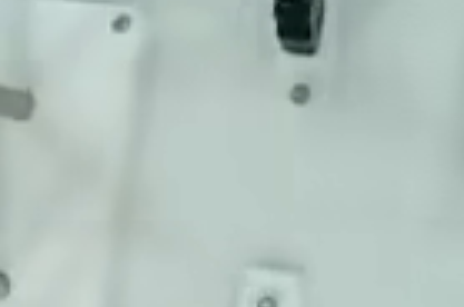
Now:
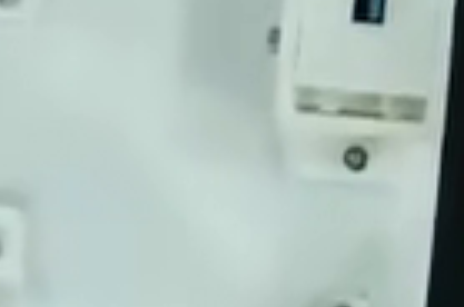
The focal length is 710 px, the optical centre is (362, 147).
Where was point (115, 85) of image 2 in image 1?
[393, 177]
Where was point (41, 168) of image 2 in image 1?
[322, 240]
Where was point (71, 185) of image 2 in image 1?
[349, 256]
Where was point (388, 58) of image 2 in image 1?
out of view
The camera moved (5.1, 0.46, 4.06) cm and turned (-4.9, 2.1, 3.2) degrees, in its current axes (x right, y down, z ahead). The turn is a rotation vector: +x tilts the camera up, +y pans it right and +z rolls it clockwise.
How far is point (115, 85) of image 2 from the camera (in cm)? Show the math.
In image 1: (393, 177)
Lens distortion: too large to triangulate
Depth ≈ 13.6 cm
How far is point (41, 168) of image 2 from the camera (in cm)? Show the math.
In image 1: (322, 240)
Lens distortion: too large to triangulate
Depth ≈ 13.7 cm
